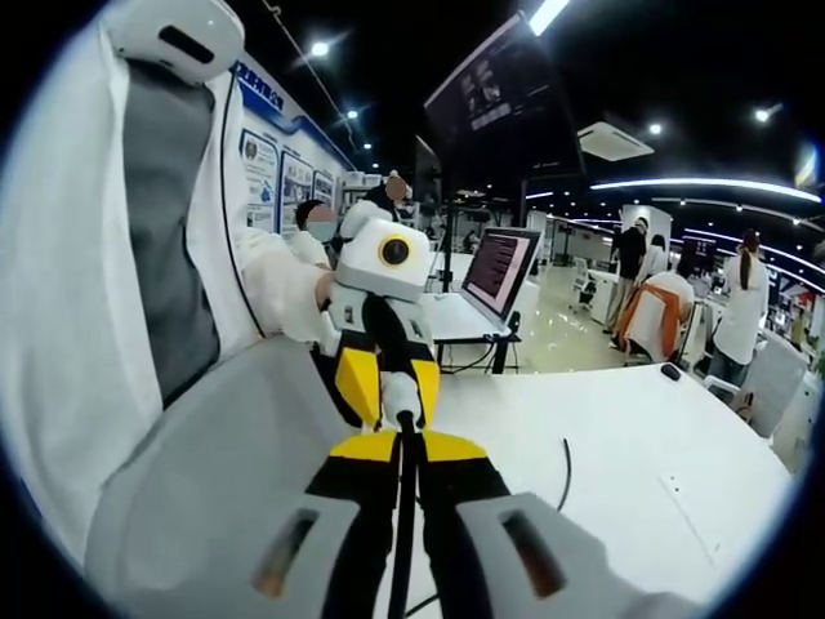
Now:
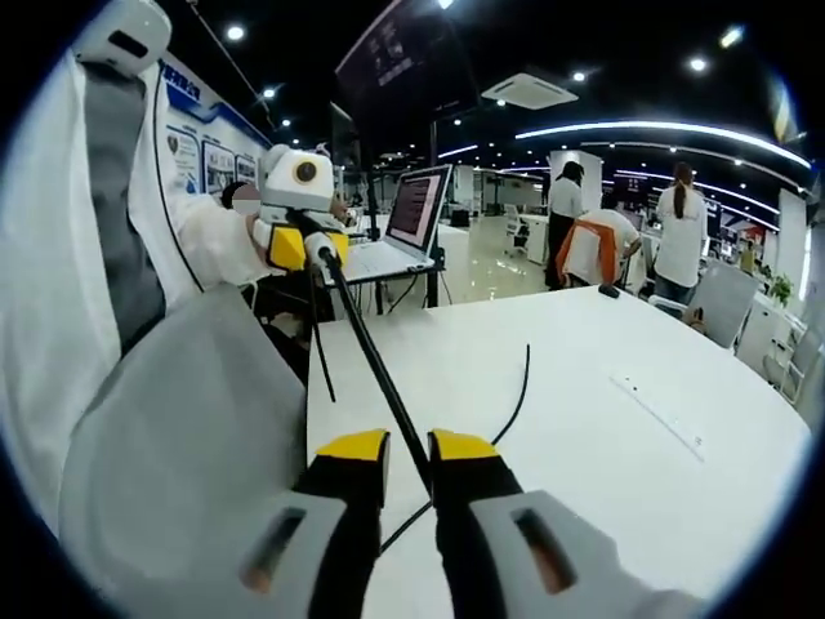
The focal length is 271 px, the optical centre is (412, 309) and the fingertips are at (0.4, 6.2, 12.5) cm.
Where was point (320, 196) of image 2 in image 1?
[408, 283]
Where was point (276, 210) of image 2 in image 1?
[352, 297]
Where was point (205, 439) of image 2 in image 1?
[245, 491]
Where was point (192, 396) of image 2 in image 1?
[238, 450]
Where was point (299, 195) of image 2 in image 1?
[383, 278]
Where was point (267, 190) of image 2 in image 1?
[344, 267]
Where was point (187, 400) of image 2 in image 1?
[232, 453]
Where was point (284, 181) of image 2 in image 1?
[366, 259]
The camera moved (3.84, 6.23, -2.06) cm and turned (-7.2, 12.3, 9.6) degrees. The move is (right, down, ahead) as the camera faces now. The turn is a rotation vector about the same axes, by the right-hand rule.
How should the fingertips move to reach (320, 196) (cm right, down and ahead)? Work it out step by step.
Match in image 1: (408, 283)
Lens distortion: too large to triangulate
Depth: about 25.7 cm
Right of the camera: about -9.8 cm
Down from the camera: about -11.9 cm
Offset = (right, down, depth) - fingertips = (-9.8, -11.9, 25.7) - (0.4, 6.2, 12.5) = (-10.2, -18.1, 13.2) cm
Between the fingers? no
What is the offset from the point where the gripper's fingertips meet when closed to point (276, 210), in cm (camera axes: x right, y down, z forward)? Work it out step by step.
Match in image 1: (352, 297)
Lens distortion: too large to triangulate
Depth: about 23.6 cm
Right of the camera: about -13.8 cm
Down from the camera: about -9.9 cm
Offset = (right, down, depth) - fingertips = (-13.8, -9.9, 23.6) - (0.4, 6.2, 12.5) = (-14.2, -16.1, 11.1) cm
Between the fingers? no
